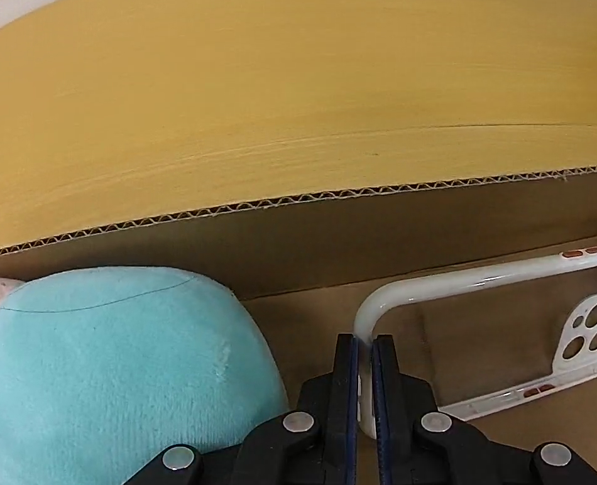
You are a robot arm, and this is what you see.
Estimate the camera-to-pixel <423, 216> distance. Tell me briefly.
Around 5.3 inches.
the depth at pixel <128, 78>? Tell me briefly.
Approximately 11.4 inches.
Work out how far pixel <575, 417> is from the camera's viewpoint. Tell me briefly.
Maybe 5.7 inches.
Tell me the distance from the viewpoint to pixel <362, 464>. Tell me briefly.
Roughly 5.8 inches from the viewpoint.
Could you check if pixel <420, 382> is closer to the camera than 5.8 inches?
yes
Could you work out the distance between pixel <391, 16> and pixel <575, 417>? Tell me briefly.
Around 14.3 inches, point to point.
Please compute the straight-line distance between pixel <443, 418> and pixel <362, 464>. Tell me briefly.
I get 3.7 inches.
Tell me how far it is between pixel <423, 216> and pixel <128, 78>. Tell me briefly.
Best guess: 11.1 inches.
